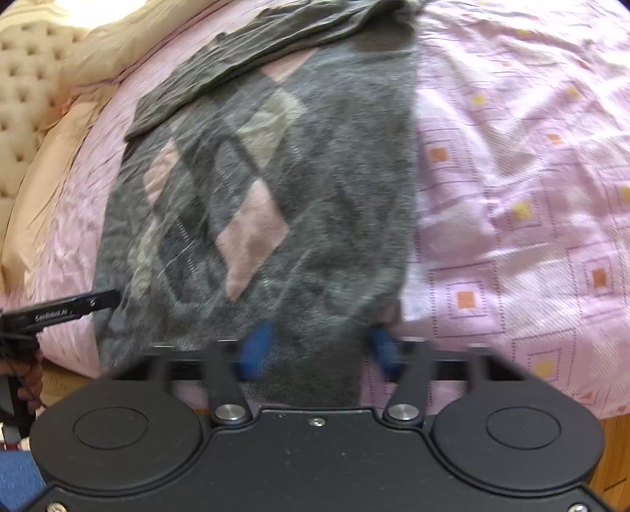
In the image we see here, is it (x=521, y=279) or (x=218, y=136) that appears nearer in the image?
(x=521, y=279)

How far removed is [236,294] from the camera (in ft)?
0.600

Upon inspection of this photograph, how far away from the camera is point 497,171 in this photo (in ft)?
0.457

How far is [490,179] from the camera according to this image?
0.462 feet

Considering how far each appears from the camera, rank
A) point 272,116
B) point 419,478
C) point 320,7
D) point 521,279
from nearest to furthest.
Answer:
1. point 419,478
2. point 521,279
3. point 272,116
4. point 320,7

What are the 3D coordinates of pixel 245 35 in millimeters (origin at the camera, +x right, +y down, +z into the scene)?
(-105, -315, 315)

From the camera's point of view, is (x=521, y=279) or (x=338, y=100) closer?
(x=521, y=279)

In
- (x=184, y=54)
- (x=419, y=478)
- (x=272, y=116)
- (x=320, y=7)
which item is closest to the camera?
(x=419, y=478)

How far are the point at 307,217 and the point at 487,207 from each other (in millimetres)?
102

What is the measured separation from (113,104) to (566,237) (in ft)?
3.106

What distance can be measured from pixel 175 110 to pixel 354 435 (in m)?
0.396

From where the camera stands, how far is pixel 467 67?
160 mm

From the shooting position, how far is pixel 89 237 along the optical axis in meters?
0.314

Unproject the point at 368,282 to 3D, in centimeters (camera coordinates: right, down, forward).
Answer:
(2.5, 1.1, 15.2)

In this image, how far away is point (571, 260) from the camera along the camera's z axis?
11.1cm

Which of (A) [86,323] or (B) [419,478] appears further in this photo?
(A) [86,323]

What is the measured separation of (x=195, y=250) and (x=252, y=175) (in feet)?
0.232

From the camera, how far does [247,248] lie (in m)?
0.185

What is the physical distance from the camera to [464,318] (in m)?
0.131

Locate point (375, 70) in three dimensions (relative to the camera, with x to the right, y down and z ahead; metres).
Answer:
(0.040, -0.139, 0.181)

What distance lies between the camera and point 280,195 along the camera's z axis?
18.3 cm

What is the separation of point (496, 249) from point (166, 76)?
1.942 feet

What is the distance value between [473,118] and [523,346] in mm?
136
